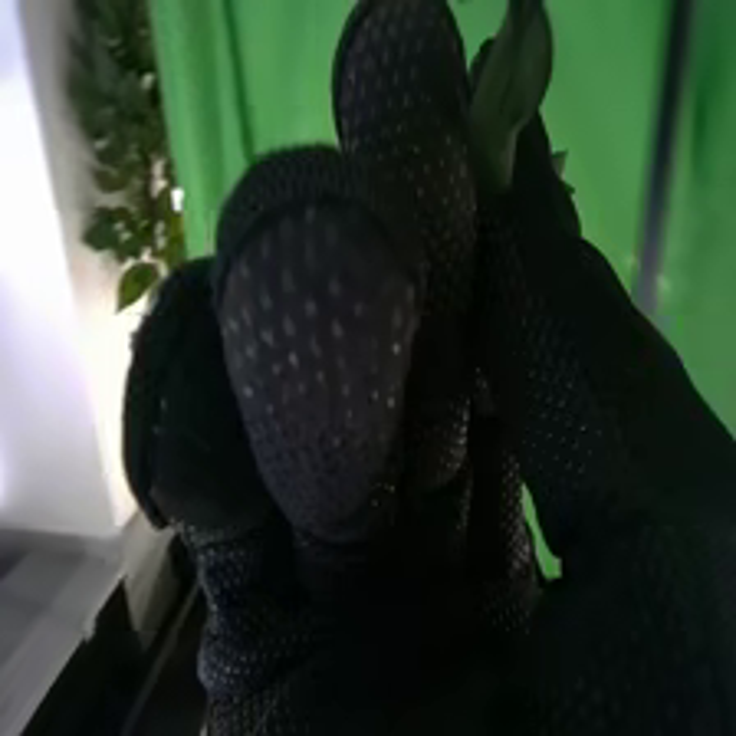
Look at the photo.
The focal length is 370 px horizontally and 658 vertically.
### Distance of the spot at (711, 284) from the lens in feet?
3.2 ft

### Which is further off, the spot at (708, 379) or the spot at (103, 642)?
the spot at (103, 642)

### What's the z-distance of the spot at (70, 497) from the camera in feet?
9.1 ft

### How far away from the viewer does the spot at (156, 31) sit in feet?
3.8 ft

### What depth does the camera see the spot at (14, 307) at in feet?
8.2 ft

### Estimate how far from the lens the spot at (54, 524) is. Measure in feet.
9.2 ft

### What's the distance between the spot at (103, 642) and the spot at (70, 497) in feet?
2.2 ft

